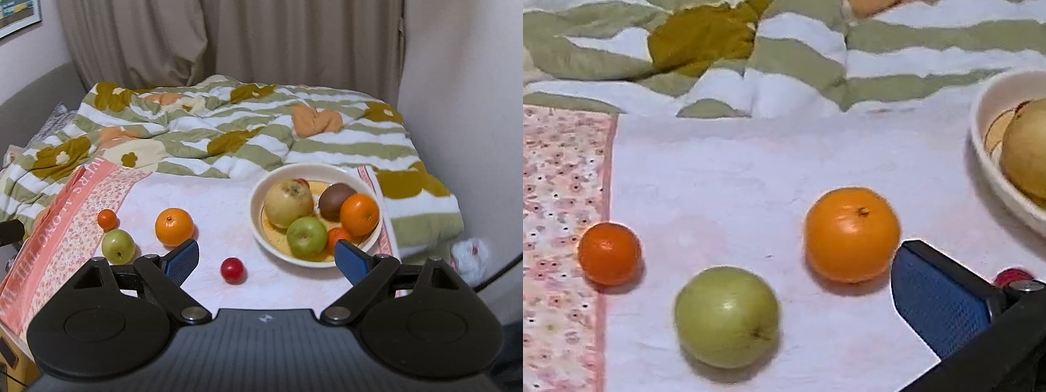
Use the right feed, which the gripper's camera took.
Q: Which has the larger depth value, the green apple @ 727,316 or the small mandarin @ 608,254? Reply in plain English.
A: Between the green apple @ 727,316 and the small mandarin @ 608,254, the object deeper in the scene is the small mandarin.
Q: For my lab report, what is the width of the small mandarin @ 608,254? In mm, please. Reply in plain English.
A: The width of the small mandarin @ 608,254 is 38 millimetres.
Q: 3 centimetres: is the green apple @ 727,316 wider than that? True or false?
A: true
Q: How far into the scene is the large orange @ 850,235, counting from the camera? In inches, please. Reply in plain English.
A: The range from the camera to the large orange @ 850,235 is 13.7 inches.
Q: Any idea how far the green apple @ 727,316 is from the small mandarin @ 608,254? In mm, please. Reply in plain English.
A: The distance separating the green apple @ 727,316 and the small mandarin @ 608,254 is roughly 85 millimetres.
